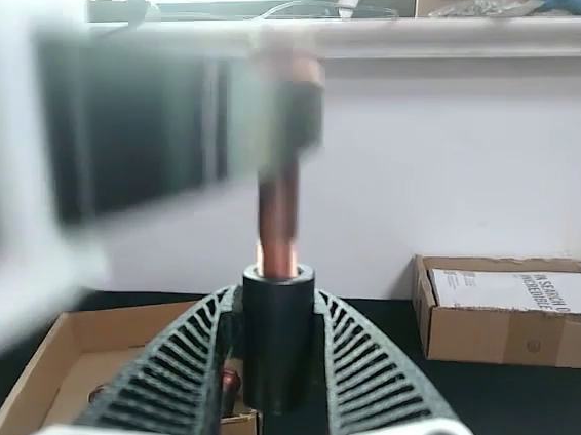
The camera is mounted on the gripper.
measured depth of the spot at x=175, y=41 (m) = 0.38
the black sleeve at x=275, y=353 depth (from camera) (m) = 0.12
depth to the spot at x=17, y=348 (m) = 0.43
